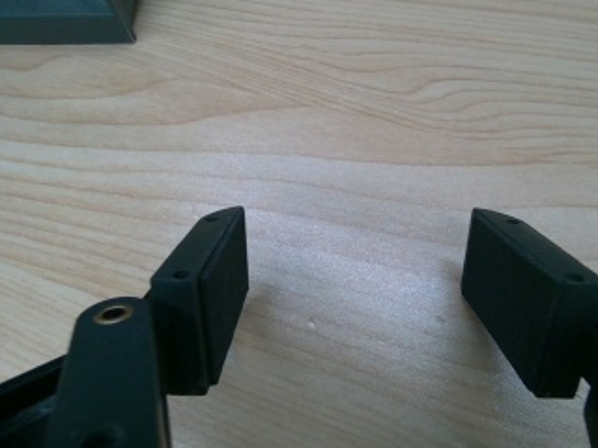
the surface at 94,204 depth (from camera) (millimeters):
134
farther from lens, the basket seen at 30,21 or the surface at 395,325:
basket seen at 30,21
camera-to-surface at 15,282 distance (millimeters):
123
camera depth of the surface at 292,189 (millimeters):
127
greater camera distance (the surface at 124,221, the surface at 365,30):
surface at 365,30
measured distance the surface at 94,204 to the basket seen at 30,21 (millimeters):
95
